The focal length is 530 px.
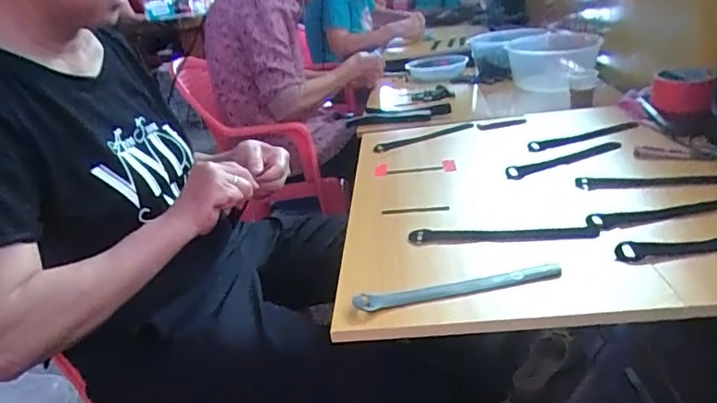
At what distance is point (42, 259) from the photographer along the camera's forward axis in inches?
25.29

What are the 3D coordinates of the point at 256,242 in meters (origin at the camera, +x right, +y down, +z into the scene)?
(-0.172, 0.069, 0.896)

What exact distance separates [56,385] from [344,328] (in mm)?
837

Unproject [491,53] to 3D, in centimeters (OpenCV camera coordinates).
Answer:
(64.5, -71.7, 257.2)

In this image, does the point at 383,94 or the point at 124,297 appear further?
the point at 383,94

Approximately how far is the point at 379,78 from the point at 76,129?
1690 millimetres

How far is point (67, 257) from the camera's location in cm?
64.0

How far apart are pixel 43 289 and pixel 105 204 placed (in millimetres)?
159

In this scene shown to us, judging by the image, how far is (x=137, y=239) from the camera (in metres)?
0.66

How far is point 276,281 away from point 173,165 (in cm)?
25.5

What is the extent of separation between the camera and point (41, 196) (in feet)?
2.16

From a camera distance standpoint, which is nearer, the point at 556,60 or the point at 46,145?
the point at 46,145

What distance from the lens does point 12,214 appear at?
618 millimetres

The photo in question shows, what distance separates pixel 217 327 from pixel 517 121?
0.79 meters

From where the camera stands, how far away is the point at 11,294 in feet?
1.85

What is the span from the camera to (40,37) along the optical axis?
2.825 ft

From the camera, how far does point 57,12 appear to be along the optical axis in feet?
2.77

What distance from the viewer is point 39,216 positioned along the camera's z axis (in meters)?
0.65

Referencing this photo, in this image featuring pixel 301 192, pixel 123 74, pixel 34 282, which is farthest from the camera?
pixel 301 192

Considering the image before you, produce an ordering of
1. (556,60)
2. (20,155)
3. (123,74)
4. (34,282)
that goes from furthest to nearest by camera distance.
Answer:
(556,60) → (123,74) → (20,155) → (34,282)

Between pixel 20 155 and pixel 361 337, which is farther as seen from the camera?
pixel 20 155

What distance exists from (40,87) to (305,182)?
93.5 centimetres

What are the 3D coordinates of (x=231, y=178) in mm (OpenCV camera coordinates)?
(-174, -31, 731)
